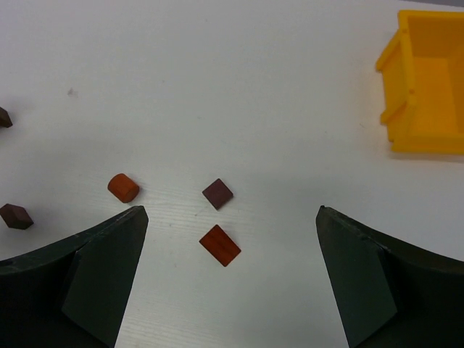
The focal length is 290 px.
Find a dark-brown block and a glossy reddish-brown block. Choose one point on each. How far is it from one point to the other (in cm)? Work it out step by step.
Dark-brown block: at (15, 215), depth: about 35.4 cm
Glossy reddish-brown block: at (216, 242), depth: about 33.9 cm
Difference across the image: about 25.5 cm
Depth difference = 35.4 - 33.9 = 1.5 cm
Straight-line distance = sqrt(difference across the image^2 + depth difference^2) = sqrt(25.5^2 + 1.5^2) = 25.5 cm
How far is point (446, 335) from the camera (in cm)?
6.2
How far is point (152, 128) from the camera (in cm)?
41.2
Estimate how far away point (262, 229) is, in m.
0.367
